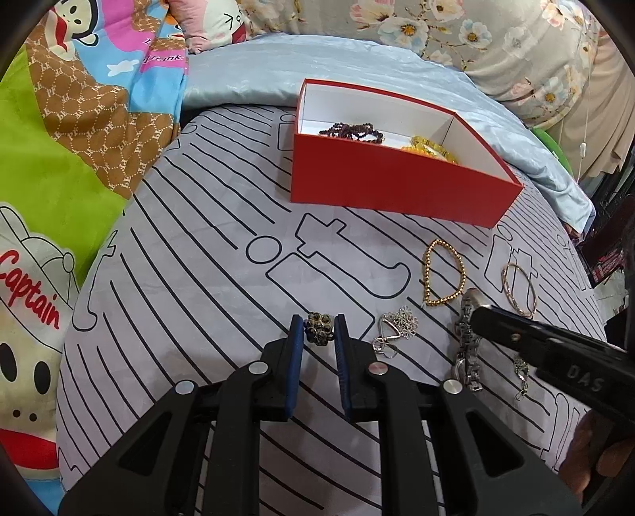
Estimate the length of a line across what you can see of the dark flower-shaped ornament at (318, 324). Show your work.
True span ≈ 1.9 cm
Edges: (318, 312), (318, 346)
Span in the image = 346 - 312 = 34 px
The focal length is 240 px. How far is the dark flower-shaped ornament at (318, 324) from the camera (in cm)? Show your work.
Depth = focal length · true span / span in the image = 240 · 1.9 / 34 = 13.4 cm
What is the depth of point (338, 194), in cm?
19.6
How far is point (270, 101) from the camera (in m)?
0.302
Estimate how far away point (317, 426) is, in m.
0.113
